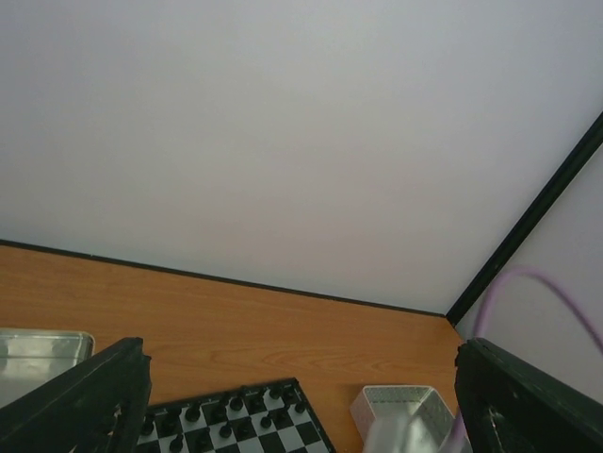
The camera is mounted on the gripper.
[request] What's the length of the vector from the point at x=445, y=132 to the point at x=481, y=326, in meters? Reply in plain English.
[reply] In the real scene, the point at x=445, y=132 and the point at x=481, y=326 are separated by 0.572 meters, point to point.
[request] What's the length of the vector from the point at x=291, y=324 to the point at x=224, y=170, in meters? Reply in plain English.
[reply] In the real scene, the point at x=291, y=324 and the point at x=224, y=170 are separated by 0.333 meters, point to point.
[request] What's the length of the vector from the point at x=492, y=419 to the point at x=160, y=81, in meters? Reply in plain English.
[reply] In the real scene, the point at x=492, y=419 and the point at x=160, y=81 are separated by 0.618 meters, point to point.
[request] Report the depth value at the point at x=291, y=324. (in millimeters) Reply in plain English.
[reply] The point at x=291, y=324 appears at a camera distance of 751 millimeters.
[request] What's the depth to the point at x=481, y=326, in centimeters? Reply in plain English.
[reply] Seen from the camera, the point at x=481, y=326 lies at a depth of 100.9 centimeters.
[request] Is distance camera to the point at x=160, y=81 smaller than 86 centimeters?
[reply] Yes
